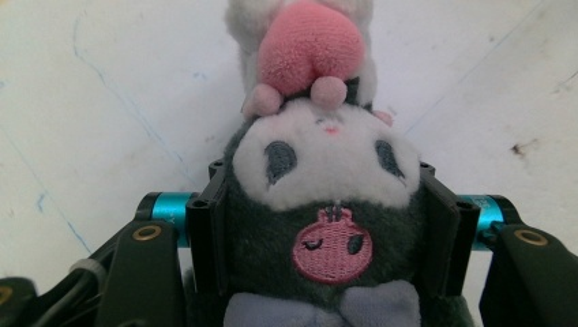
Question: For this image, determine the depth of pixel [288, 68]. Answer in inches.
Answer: 2.7

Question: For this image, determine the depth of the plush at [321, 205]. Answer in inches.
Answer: 2.3

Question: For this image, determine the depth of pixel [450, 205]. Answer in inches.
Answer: 2.6

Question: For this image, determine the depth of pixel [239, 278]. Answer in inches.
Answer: 2.6

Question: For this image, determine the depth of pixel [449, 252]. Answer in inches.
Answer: 2.6

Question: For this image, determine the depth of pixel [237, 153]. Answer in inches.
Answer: 2.7

